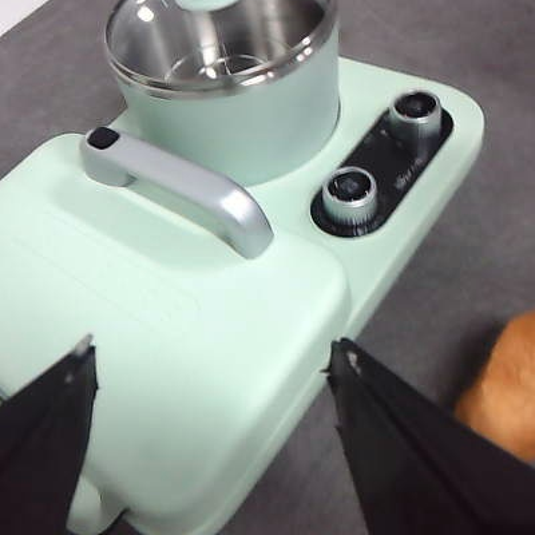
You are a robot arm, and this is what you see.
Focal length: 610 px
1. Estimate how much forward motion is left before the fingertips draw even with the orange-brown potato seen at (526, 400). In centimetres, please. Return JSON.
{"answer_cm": 14.1}
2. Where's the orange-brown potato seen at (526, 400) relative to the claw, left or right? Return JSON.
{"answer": "right"}
